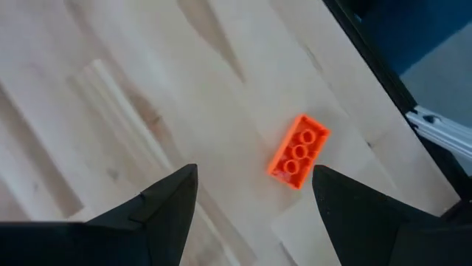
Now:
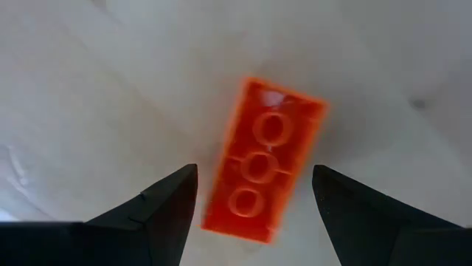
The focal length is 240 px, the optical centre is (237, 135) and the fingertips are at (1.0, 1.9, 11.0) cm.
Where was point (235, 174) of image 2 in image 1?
[289, 153]
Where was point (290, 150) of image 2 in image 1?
[313, 146]
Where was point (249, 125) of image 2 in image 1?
[298, 134]
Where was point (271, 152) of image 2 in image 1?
[306, 146]
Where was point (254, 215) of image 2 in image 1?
[294, 173]
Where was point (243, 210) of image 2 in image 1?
[290, 170]
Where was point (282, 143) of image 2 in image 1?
[311, 143]
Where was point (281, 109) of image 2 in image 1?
[313, 127]
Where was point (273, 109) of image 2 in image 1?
[310, 127]
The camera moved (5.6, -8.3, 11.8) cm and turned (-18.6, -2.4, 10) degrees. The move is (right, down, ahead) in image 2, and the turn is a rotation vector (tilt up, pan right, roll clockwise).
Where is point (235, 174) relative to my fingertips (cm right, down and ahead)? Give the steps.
Match in image 1: (289, 153)
Lens distortion: small
Corrected for the turn = (289, 153) rotated by (18.6, 2.4, -10) degrees = (297, 63)
Parallax in y = 63 - 174 = -111 px
Pixels from centre = 63 - 135 = -72 px
Depth = (focal length * move down - pixels from centre * move ahead) / parallax = (240 * (-8.3) - (-72) * 11.8) / (-111) = (-1992 - (-849.6)) / (-111) = -1142.4 / (-111) = 10.3 cm
Right of the camera = (x - centre x) * depth / focal length = (235 - 237) * 10.3 / 240 = -0.1 cm
Down from the camera = (y - centre y) * depth / focal length = (174 - 135) * 10.3 / 240 = 1.7 cm
Offset = (right, down, depth) - fingertips = (-0.1, 1.7, 10.3) - (1.0, 1.9, 11.0) = (-1.1, -0.2, -0.7) cm
Between the fingers? yes
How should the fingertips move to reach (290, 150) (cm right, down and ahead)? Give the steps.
Match in image 1: (313, 146)
Lens distortion: small
Corrected for the turn = (313, 146) rotated by (18.6, 2.4, -10) degrees = (322, 51)
Parallax in y = 51 - 150 = -99 px
Pixels from centre = 51 - 135 = -84 px
Depth = (focal length * move down - pixels from centre * move ahead) / parallax = (240 * (-8.3) - (-84) * 11.8) / (-99) = (-1992 - (-991.2)) / (-99) = -1000.8 / (-99) = 10.1 cm
Right of the camera = (x - centre x) * depth / focal length = (290 - 237) * 10.1 / 240 = 2.2 cm
Down from the camera = (y - centre y) * depth / focal length = (150 - 135) * 10.1 / 240 = 0.6 cm
Offset = (right, down, depth) - fingertips = (2.2, 0.6, 10.1) - (1.0, 1.9, 11.0) = (1.2, -1.3, -0.9) cm
Between the fingers? maybe
